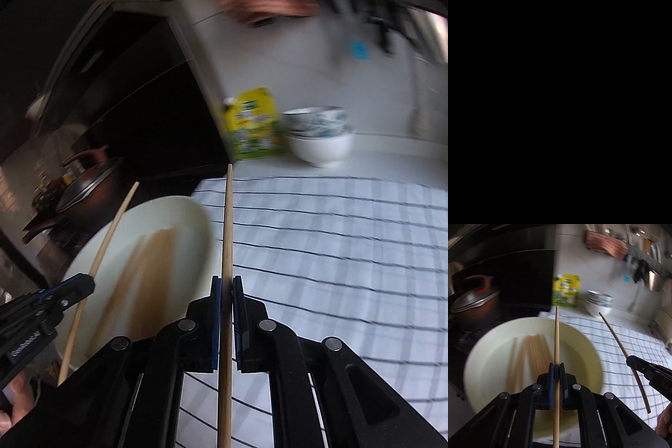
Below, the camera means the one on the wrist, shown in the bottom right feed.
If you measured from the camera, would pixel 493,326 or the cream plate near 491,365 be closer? The cream plate near 491,365, it seems.
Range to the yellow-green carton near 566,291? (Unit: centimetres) Maybe 50.8 centimetres.
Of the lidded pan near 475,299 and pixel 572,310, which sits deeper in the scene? Farther: pixel 572,310
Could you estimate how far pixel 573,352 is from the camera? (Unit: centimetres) Looks like 28.1 centimetres.
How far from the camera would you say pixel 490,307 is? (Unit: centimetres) 25.3 centimetres, roughly.
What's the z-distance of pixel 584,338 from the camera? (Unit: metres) 0.249 metres or so.
